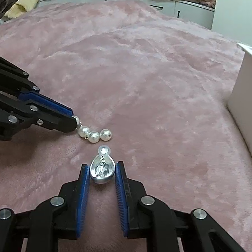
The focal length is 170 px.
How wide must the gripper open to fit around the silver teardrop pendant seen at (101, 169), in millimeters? 17
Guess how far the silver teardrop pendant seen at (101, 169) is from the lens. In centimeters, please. 11.7
